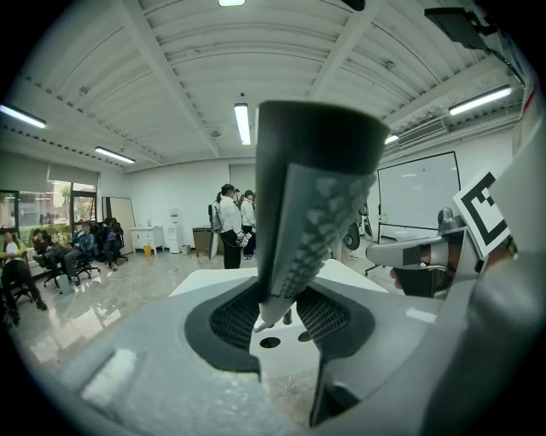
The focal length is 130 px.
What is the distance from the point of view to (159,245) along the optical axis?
301.4 cm

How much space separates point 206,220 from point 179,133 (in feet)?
7.598

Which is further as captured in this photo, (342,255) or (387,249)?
(342,255)

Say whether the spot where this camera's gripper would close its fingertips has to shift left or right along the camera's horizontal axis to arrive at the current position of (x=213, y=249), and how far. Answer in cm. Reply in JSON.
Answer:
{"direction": "left", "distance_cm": 88.7}

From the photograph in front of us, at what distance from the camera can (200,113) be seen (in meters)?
1.675

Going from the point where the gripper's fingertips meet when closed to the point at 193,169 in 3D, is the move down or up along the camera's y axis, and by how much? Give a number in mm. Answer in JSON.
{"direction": "up", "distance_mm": 1426}

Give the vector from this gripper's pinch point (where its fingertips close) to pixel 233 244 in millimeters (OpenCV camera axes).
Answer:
(-604, 358, 1628)

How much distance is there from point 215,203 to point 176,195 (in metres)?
2.537

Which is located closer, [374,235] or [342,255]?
[342,255]

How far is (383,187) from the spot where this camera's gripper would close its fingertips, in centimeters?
237.7

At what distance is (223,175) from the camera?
3.497 metres

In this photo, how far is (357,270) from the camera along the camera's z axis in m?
1.981

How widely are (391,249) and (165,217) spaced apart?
456.0 centimetres

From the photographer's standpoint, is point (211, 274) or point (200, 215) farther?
point (200, 215)

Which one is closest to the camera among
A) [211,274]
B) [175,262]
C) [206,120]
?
[211,274]

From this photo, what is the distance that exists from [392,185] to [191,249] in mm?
4831

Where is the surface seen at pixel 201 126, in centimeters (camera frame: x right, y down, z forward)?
(-136.4, -165.2, 190.5)

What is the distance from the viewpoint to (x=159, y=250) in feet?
10.074

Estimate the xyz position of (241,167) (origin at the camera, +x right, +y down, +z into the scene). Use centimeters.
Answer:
(-104.5, -146.0, 367.3)

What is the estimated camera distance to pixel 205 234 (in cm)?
290.9

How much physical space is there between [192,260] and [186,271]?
2.032ft

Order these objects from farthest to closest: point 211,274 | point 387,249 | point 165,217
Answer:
point 165,217 > point 211,274 > point 387,249

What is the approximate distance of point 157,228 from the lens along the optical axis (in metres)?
2.974

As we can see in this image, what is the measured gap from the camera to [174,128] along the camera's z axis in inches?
73.24

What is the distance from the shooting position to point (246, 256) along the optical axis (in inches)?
108.86

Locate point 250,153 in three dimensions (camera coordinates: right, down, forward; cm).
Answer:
(-71.7, -175.8, 340.3)

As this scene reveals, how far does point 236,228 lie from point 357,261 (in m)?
2.438
